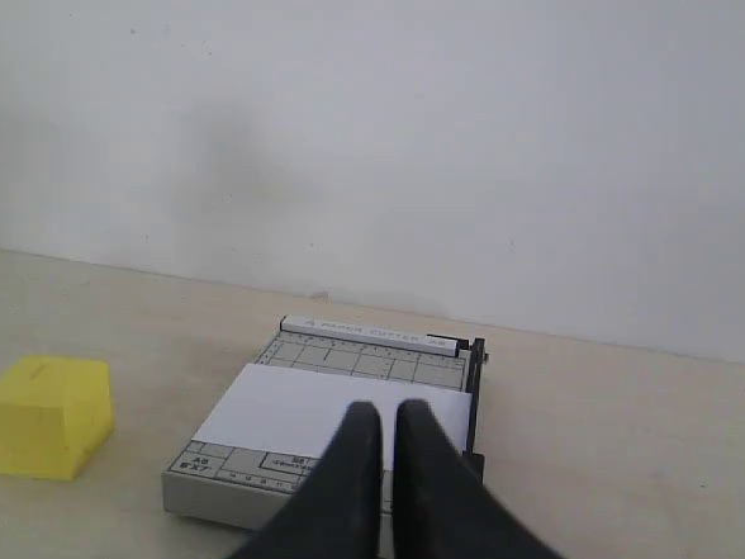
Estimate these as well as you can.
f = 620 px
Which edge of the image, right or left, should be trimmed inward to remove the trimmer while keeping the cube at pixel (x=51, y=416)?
right
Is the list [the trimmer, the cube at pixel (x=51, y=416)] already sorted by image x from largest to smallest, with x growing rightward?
yes
